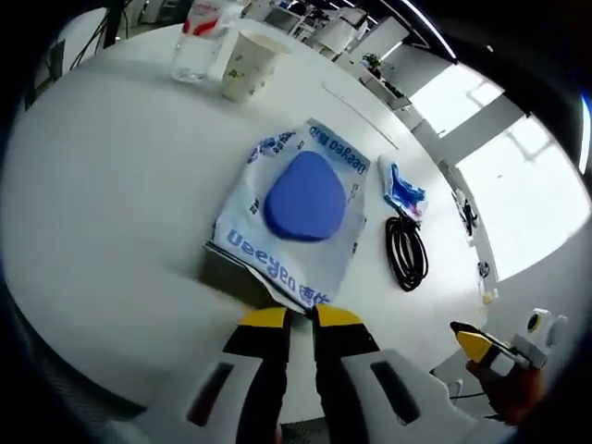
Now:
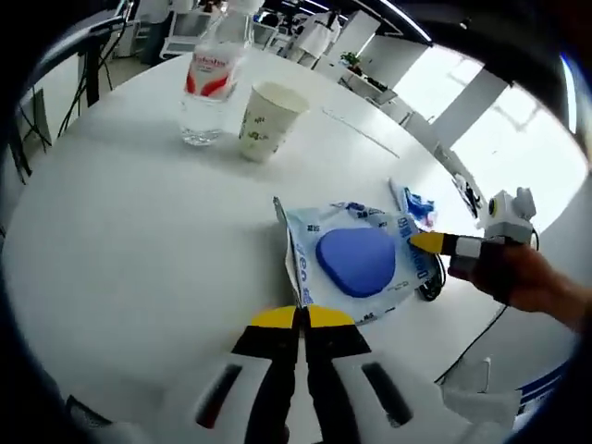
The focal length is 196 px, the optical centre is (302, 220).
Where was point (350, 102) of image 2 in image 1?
[354, 87]
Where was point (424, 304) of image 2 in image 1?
[398, 292]
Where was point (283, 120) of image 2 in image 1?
[260, 59]
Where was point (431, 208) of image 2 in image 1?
[421, 197]
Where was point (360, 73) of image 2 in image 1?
[378, 76]
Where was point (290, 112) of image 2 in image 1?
[268, 51]
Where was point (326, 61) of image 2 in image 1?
[347, 58]
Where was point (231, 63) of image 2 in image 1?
[222, 9]
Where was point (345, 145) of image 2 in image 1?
[337, 116]
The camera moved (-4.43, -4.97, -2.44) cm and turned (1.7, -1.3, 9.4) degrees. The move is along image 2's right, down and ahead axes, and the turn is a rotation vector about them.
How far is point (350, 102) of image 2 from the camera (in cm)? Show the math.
In image 1: (354, 87)
Lens distortion: too large to triangulate
Estimated depth ≈ 65.8 cm
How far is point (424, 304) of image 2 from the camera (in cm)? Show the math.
In image 1: (398, 292)
Lens distortion: too large to triangulate
Estimated depth ≈ 23.3 cm
